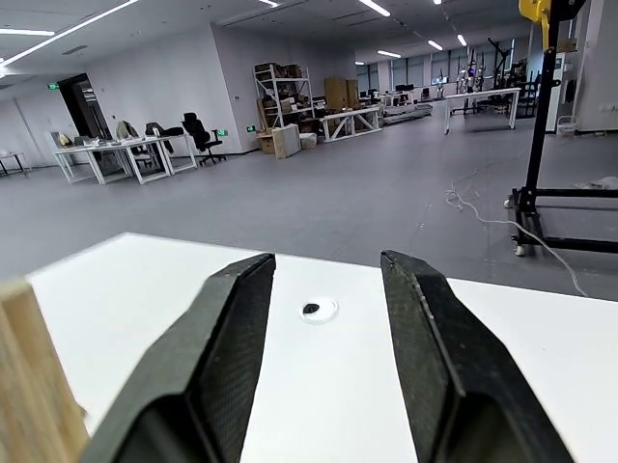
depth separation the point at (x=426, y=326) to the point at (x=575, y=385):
23.6cm
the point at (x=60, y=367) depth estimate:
21.0cm
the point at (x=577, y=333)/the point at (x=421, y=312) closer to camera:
the point at (x=421, y=312)
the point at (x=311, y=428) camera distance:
29.6cm
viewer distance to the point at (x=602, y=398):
27.9cm
